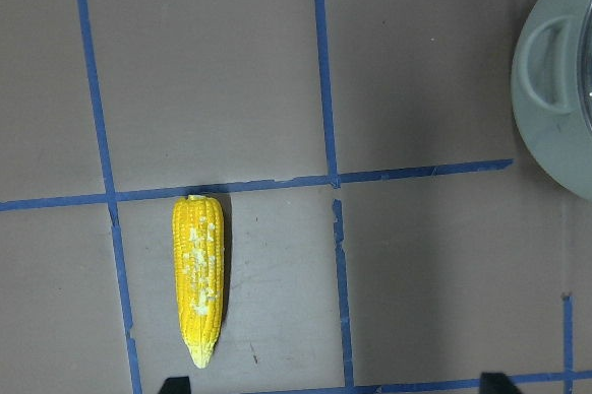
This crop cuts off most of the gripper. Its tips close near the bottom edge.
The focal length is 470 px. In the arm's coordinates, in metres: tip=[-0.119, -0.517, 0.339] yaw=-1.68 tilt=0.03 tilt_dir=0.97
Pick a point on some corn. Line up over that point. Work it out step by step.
Corn: at (197, 222)
Where the gripper would land: (317, 239)
Offset right in the picture ≈ -0.116 m
Offset up in the picture ≈ 0.023 m
Picture right, in the arm's axes = (cos(yaw), sin(yaw)) = (cos(-1.68), sin(-1.68)) = (-0.109, -0.994)
Picture up, in the arm's axes = (-sin(yaw), cos(yaw)) = (0.994, -0.109)
Move = offset right × picture right + offset up × picture up = -0.116 × (-0.109, -0.994) + 0.023 × (0.994, -0.109) = (0.036, 0.113) m
Goal = tip + move = (-0.119, -0.517) + (0.036, 0.113) = (-0.083, -0.404) m
Distance to move = √(0.036² + 0.113²) = 0.119 m
Lined up before the move (within 0.02 m)? 0.119 ≥ 0.02, so no
